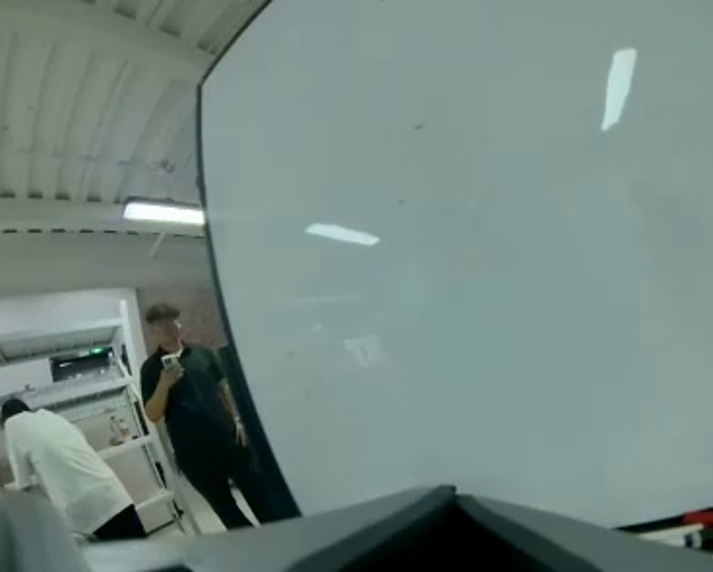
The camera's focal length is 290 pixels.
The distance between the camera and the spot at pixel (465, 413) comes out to 22.7cm.
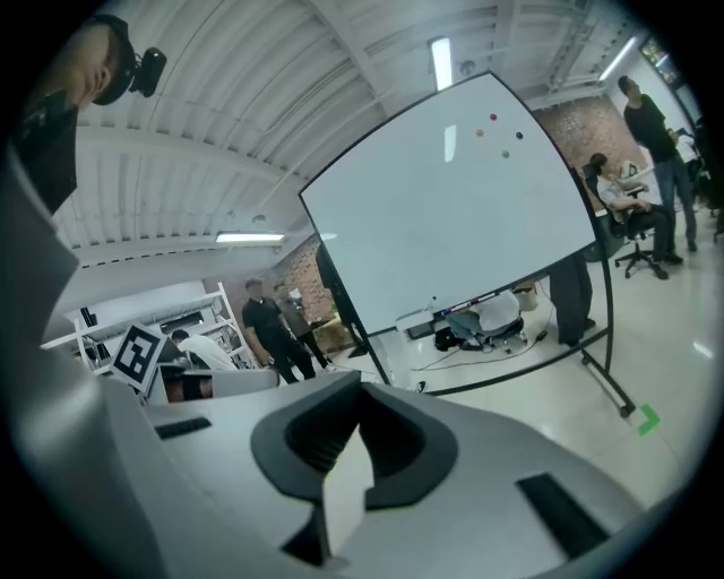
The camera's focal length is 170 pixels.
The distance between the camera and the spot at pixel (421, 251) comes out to 68.8cm.
